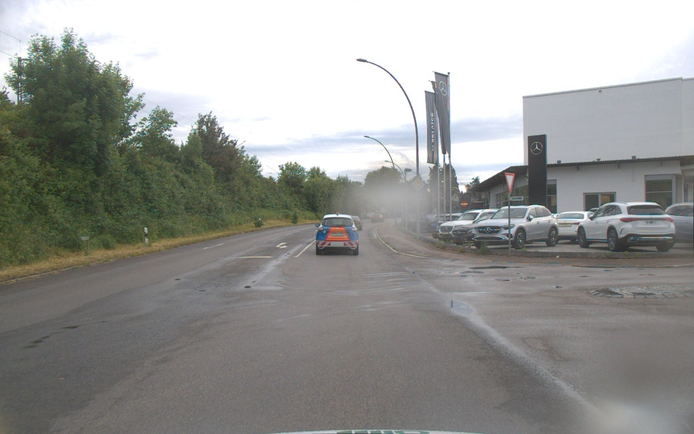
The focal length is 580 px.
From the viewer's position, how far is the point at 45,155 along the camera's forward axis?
27.6m

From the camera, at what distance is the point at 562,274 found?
15372mm

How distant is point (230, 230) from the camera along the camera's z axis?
1916 inches

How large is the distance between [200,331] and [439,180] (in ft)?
103

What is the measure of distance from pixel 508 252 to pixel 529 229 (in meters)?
1.91

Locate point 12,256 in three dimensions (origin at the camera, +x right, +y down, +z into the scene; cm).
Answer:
(-1114, 135, 1911)

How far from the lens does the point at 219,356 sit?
6482 millimetres

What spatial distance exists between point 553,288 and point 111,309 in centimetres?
898

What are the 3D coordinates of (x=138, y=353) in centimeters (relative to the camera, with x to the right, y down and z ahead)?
(-241, 151, 658)

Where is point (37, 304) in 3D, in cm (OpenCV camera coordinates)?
(-581, 160, 1075)

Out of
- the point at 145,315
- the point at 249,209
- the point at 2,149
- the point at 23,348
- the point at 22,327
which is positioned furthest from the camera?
the point at 249,209

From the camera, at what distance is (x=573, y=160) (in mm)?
48164

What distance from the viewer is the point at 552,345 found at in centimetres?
703

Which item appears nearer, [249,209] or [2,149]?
[2,149]

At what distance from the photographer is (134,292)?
12.2 m

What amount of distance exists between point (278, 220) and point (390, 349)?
66.5 meters

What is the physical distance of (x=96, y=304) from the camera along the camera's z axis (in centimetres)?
1055

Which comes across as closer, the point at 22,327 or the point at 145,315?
the point at 22,327

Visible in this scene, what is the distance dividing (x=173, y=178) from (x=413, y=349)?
123ft

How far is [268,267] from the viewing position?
1809 centimetres

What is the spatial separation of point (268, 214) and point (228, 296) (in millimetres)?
56688

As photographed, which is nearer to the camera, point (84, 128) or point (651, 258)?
point (651, 258)

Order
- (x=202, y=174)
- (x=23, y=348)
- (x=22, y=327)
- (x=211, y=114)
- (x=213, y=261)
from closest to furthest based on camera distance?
1. (x=23, y=348)
2. (x=22, y=327)
3. (x=213, y=261)
4. (x=202, y=174)
5. (x=211, y=114)
